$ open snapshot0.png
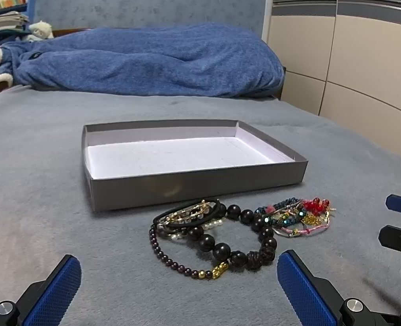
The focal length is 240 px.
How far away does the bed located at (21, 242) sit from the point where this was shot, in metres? 0.159 m.
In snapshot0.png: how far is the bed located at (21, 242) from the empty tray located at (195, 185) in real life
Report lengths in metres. 0.180 m.
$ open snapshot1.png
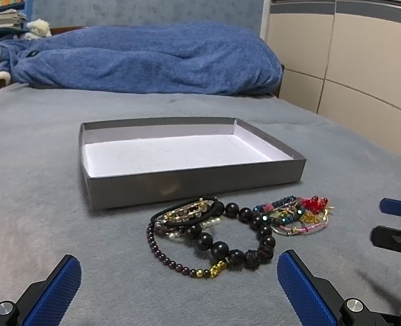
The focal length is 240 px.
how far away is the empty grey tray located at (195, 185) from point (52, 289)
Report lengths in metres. 0.192 m.
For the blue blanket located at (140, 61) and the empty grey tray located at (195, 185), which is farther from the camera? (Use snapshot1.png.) The blue blanket.
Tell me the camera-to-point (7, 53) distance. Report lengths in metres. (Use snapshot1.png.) 0.696 m.
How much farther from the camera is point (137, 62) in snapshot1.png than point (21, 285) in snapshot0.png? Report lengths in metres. 0.851 m.
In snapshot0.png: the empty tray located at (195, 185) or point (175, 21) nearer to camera The empty tray located at (195, 185).
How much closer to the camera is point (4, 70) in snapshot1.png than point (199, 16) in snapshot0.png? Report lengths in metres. 1.043 m.
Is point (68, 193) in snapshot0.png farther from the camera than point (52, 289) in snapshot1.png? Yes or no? Yes.
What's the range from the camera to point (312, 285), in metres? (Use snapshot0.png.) 0.077 m.
